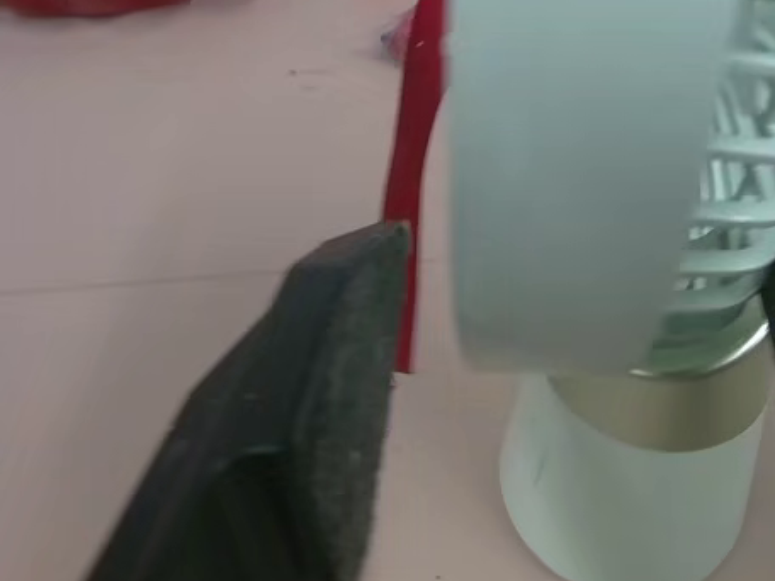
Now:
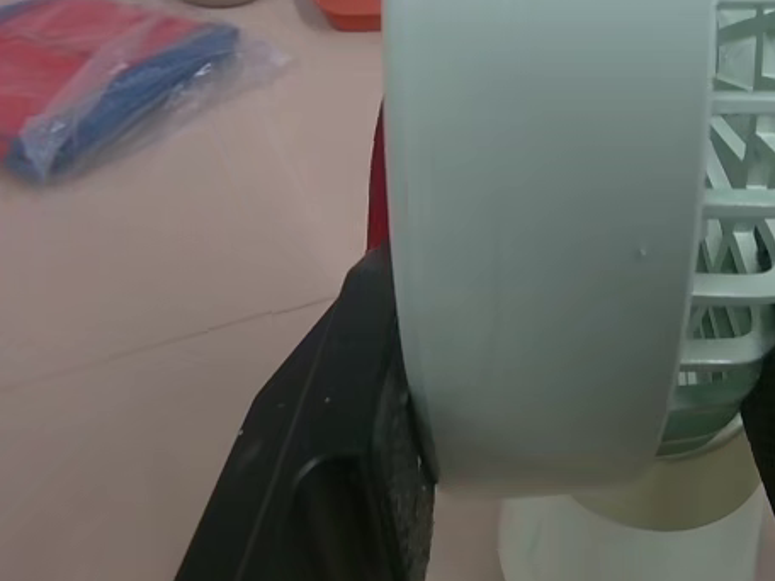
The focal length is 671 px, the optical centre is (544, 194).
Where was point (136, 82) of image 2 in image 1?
hidden
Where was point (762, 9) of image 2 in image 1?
moved
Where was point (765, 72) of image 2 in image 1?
moved
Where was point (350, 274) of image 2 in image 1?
on the gripper
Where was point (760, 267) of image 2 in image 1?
on the gripper
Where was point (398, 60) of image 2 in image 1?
moved
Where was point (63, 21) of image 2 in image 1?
out of view
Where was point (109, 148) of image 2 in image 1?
hidden
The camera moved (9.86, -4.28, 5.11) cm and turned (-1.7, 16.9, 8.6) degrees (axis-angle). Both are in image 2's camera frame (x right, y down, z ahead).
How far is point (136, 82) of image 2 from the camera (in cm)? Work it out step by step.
Same point in image 1: hidden, so can't triangulate
Estimated depth ≈ 34.1 cm
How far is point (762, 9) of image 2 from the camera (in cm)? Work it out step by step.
Same point in image 1: it moved, so can't triangulate
Estimated depth ≈ 6.9 cm
